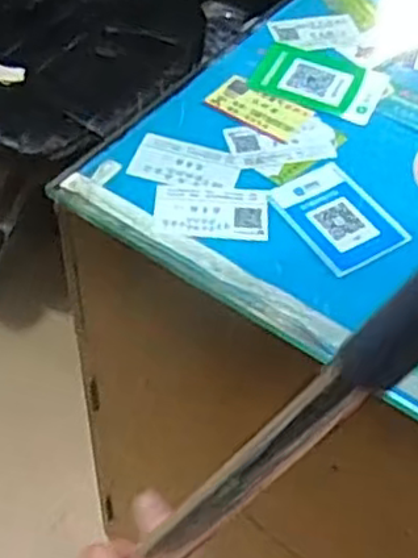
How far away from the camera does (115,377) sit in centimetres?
82.9

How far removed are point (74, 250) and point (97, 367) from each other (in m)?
0.142

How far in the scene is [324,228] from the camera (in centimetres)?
64.9

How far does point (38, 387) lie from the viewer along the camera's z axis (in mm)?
1505

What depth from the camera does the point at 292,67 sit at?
77.8 cm

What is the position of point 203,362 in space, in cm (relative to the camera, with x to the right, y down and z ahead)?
(-0.6, 8.1, 81.4)

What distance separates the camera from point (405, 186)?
27.04 inches

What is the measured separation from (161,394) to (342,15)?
17.09 inches

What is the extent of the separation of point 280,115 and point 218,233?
16.0 centimetres

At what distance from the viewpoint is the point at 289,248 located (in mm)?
638

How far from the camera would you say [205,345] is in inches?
31.74

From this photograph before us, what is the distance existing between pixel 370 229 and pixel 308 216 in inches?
1.98

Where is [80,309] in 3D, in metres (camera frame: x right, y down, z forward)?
(-0.120, 0.028, 0.773)

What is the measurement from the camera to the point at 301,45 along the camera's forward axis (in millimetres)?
812

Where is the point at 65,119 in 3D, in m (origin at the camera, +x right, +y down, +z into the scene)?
(-0.233, -0.260, 1.314)

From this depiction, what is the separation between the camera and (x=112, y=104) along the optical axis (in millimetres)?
1389
